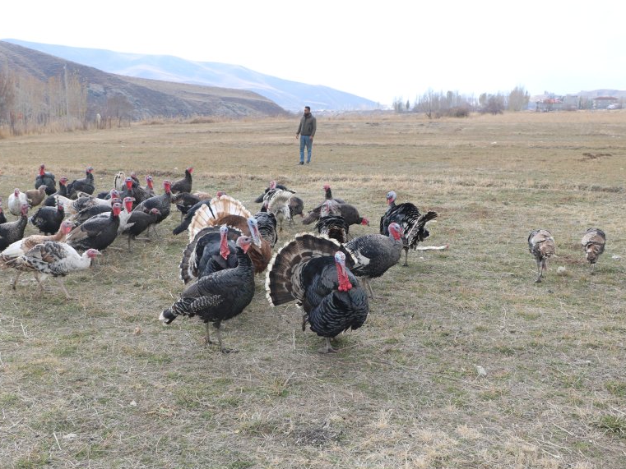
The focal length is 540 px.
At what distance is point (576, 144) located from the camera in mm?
28579

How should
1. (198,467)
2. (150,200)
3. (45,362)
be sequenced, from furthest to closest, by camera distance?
(150,200) → (45,362) → (198,467)

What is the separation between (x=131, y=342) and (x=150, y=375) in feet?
2.77

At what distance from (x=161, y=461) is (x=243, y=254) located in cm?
258

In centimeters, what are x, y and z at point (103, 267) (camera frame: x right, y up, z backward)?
(-341, -53, -881)

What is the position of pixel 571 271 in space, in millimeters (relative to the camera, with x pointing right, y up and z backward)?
(4026, -575, -8528)

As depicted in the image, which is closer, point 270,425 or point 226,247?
point 270,425

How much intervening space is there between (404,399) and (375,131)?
38.3 meters

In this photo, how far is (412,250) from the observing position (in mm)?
9869

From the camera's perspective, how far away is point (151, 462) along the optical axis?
408 centimetres

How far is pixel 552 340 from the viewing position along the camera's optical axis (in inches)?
241

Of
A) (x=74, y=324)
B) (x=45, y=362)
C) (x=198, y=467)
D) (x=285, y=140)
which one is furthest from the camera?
(x=285, y=140)

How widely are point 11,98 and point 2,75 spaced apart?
6.07 meters

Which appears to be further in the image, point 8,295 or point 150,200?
point 150,200

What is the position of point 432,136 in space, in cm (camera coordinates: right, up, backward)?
(787, 647, -3585)

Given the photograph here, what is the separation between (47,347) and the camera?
19.2 feet

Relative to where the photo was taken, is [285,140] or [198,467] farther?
[285,140]

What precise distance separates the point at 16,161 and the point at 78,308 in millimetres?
20402

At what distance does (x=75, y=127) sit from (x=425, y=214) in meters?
51.5

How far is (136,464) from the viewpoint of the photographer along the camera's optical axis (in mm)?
4036

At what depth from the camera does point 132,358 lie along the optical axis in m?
5.68

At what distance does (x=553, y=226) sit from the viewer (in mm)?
11252

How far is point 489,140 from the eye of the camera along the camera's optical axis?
107 ft
